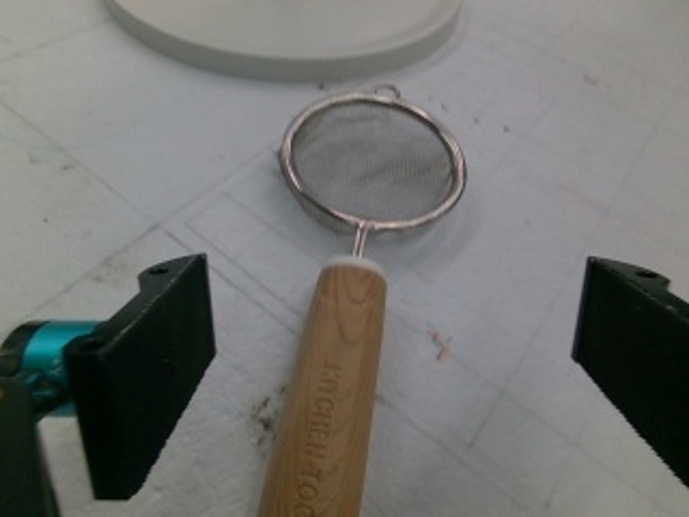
Find the distance between the strainer at (356, 324) and pixel (115, 416).
=> approximately 73mm
I'd like to know which is nearer the camera: pixel (352, 35) or the strainer at (356, 324).
=> the strainer at (356, 324)
between pixel (399, 91) and pixel (115, 416) which is further from camera
=> pixel (399, 91)
what depth is pixel (556, 110) at
=> approximately 233mm
is pixel (414, 414) closer than 250mm to the camera
Write 1 for yes and 0 for no.
=> 1
